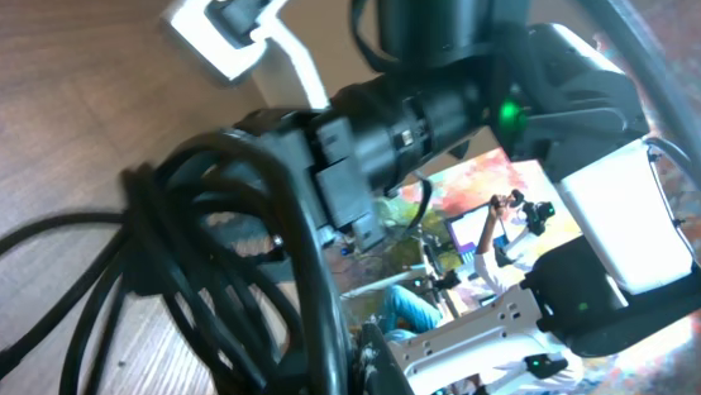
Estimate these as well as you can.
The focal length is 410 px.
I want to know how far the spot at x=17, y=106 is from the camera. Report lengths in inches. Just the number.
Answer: 13.2
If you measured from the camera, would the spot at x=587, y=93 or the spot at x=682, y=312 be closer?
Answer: spot at x=587, y=93
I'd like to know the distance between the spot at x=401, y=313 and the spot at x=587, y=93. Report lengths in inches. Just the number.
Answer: 69.3
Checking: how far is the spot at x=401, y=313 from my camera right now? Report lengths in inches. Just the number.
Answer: 73.5
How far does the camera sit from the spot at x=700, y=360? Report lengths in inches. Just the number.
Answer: 125.5
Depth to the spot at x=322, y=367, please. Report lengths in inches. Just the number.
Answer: 2.6
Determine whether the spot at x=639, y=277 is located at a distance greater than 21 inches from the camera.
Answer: nope
